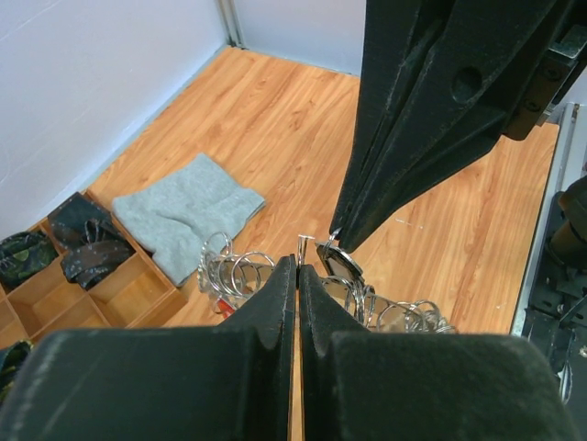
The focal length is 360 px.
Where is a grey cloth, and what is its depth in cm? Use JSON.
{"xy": [171, 216], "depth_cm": 55.3}
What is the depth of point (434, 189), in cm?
56.5
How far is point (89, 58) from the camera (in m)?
0.597
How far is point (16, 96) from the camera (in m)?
0.524
